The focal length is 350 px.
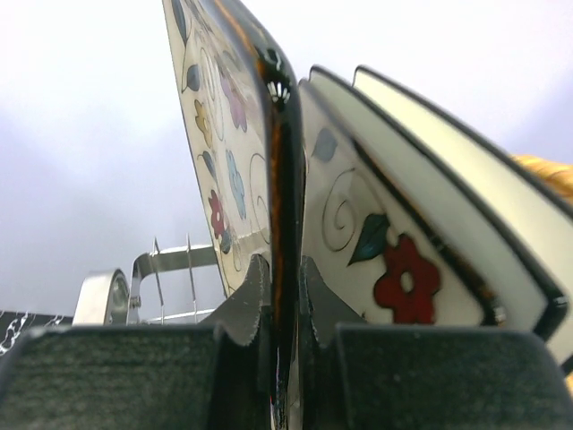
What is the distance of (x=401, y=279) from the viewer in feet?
0.451

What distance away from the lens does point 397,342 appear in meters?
0.033

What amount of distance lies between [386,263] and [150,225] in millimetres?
469

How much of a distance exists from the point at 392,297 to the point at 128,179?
44.8 cm

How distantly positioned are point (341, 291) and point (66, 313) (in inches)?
28.37

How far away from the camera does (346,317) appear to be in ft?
0.271

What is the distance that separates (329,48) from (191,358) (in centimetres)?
40.2

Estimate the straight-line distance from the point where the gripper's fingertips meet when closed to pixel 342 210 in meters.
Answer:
0.054

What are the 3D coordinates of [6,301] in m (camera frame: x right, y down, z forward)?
(-0.558, 0.163, 0.683)

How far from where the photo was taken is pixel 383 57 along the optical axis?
0.384 meters

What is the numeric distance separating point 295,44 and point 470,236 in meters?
0.333

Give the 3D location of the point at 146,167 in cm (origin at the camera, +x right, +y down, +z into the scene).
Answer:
(-19.6, -7.0, 47.8)

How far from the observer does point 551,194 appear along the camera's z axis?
5.21 inches

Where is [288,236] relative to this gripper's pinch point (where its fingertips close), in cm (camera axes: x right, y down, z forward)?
(0.1, -1.5, -5.7)

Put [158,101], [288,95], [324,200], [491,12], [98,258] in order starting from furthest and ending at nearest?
[98,258] → [158,101] → [491,12] → [324,200] → [288,95]

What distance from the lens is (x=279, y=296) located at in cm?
9.6

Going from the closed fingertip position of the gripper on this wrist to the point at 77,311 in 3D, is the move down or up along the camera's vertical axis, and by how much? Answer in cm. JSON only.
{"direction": "down", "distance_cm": 4.1}

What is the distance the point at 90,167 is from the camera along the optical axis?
18.91 inches

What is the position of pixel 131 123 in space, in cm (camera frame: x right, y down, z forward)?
(-20.0, -12.1, 44.0)

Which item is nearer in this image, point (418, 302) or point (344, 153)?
point (418, 302)

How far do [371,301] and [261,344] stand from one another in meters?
0.090

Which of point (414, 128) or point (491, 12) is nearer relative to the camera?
point (414, 128)

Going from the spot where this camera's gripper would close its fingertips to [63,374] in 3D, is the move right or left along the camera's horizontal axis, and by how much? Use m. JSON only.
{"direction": "left", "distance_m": 0.019}

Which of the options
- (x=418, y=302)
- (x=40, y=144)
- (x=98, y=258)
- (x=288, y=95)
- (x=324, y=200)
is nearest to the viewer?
(x=288, y=95)

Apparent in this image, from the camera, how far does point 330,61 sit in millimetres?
388

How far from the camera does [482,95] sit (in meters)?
0.407
